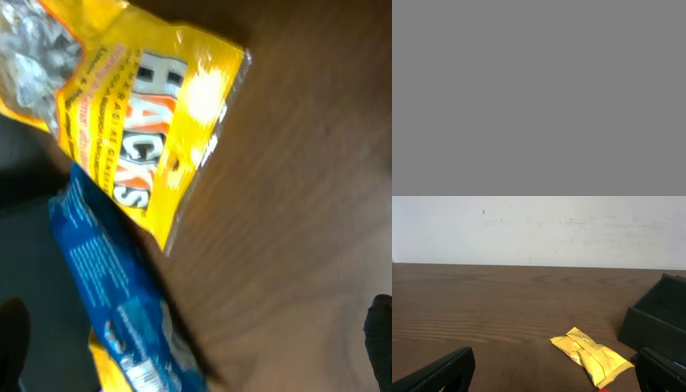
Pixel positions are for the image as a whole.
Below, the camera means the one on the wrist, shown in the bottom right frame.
Query: Say whether the arm needs to shift left or right to align with the yellow packet near (591, 356).
Options: right | left
Result: right
